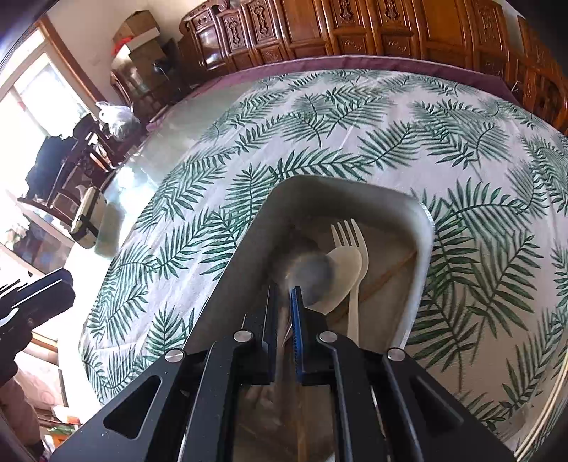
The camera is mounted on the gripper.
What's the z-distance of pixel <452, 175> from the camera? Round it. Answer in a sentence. Seen from the camera, pixel <452, 175> lies at a depth of 18 centimetres.
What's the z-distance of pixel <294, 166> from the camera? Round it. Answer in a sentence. Seen from the camera, pixel <294, 166> lies at a depth of 26 centimetres.
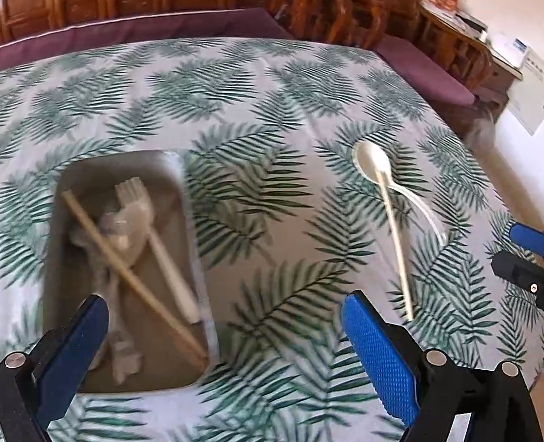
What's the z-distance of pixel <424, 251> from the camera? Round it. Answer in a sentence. Seen from the camera, pixel <424, 251> lies at a depth of 33 centimetres.
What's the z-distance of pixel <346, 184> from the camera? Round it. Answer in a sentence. Seen from the camera, pixel <346, 184> lies at a depth of 37 centimetres.
